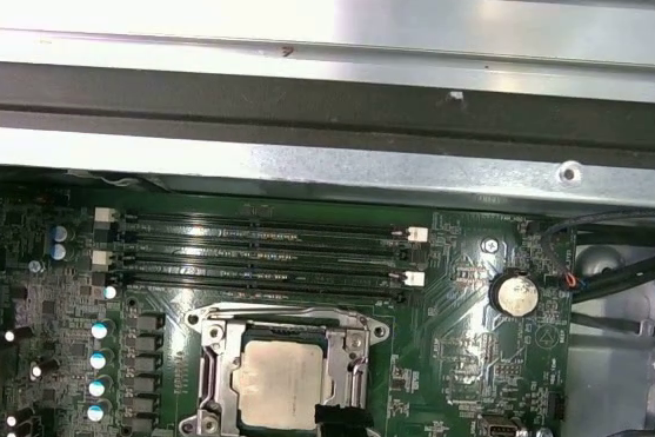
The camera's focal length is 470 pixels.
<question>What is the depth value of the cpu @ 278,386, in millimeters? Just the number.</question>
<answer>232</answer>
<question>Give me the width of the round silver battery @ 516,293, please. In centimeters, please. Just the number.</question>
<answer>2.4</answer>
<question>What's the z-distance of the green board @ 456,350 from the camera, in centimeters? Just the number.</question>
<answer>23.9</answer>
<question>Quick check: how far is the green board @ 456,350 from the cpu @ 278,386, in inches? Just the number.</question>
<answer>3.7</answer>
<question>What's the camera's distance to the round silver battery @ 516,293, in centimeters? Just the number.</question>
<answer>23.2</answer>
